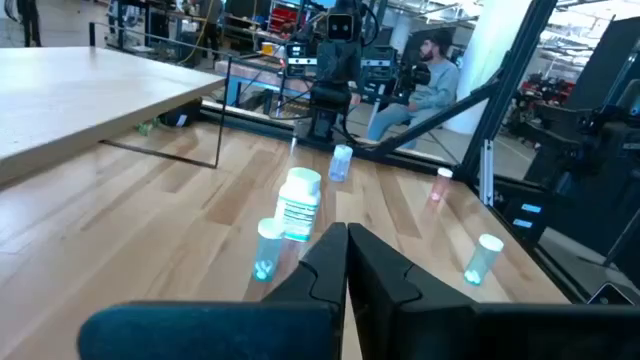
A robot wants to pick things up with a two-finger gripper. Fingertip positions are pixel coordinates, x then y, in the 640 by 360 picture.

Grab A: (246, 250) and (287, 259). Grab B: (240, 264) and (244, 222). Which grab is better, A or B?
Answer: A

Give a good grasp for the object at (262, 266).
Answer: [[244, 247], [290, 255]]

